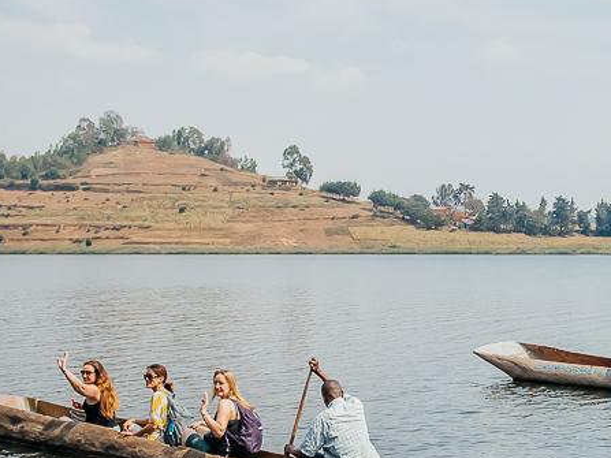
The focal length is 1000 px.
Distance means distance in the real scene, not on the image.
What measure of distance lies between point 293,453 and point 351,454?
126 cm

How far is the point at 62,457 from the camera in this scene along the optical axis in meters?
20.4

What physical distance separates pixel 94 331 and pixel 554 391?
24.7 meters

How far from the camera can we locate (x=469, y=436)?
72.3ft

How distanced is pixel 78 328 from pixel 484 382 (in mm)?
23693

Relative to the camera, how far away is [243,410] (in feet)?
58.5

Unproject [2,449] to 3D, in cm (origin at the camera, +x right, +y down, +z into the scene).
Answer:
(-629, 462, 2136)

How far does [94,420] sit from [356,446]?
6949mm

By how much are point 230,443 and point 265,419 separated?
716 cm

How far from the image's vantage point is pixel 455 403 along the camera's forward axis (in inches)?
1054

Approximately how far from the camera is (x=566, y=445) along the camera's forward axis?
20.8 meters

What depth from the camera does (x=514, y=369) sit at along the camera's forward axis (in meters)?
30.7

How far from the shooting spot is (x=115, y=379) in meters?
31.4

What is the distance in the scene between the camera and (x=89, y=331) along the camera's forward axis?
4676cm

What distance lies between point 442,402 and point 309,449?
11448mm

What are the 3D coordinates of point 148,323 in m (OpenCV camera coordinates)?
(-7.80, 4.79, 50.86)

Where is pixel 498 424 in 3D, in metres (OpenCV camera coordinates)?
(4.64, 4.72, 23.50)

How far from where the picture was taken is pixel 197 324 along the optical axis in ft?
166
